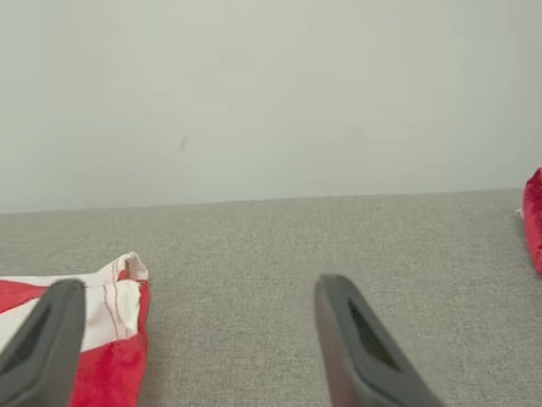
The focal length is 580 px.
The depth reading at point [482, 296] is 33cm.
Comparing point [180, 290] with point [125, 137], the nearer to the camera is point [180, 290].
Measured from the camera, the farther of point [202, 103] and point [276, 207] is point [202, 103].
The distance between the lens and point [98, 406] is 22cm.
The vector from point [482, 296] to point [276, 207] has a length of 18cm.
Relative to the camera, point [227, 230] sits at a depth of 42cm.
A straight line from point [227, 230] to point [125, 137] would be 25cm long.
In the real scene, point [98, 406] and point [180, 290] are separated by 13cm, point to point.
